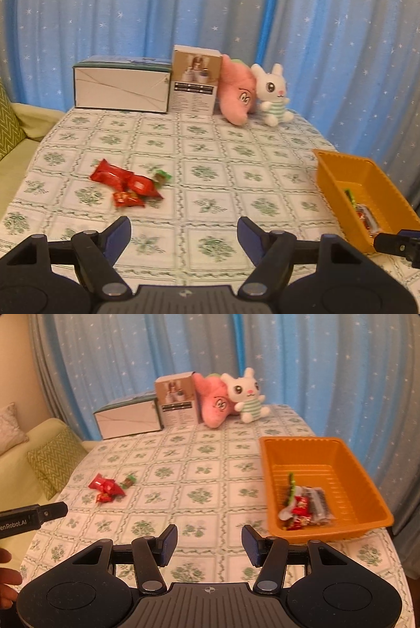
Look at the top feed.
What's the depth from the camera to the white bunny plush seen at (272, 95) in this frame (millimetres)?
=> 652
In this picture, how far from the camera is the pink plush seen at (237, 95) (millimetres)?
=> 675
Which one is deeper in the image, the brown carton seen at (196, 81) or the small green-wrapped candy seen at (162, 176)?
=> brown carton
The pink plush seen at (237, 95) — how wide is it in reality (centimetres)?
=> 11.6
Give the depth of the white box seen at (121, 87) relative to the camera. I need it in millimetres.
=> 621
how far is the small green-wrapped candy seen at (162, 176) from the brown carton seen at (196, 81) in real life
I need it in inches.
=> 13.5
